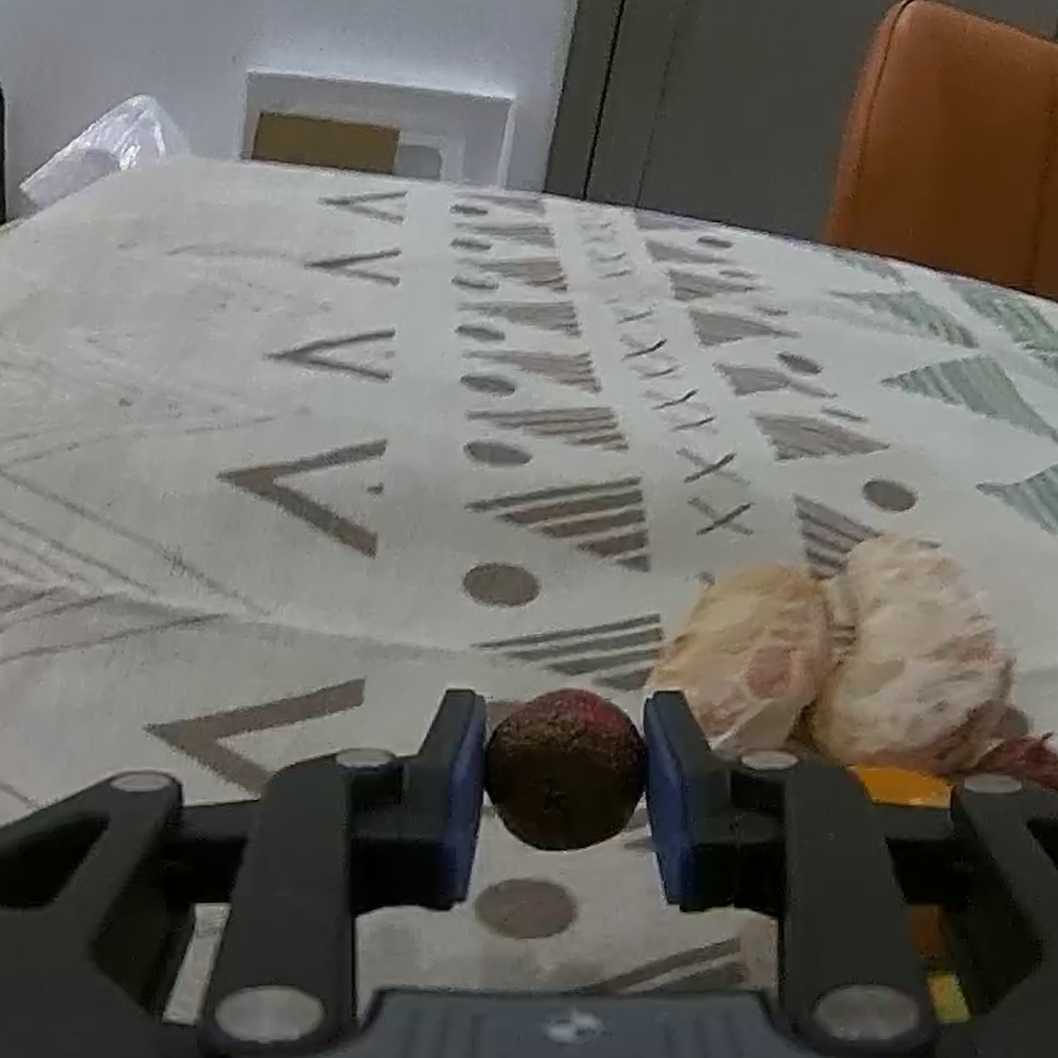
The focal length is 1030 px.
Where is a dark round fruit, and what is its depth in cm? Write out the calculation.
Location: (561, 773)
Edges: (564, 689), (564, 850)
Size in pixels = 850 - 689 = 161 px
Real size ≈ 2.1 cm
Depth = focal length · real size / size in pixels = 1030 · 2.1 / 161 = 13.4 cm
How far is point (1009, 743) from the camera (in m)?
0.208
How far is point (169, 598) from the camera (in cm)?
22.0
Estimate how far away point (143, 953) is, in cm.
7.5
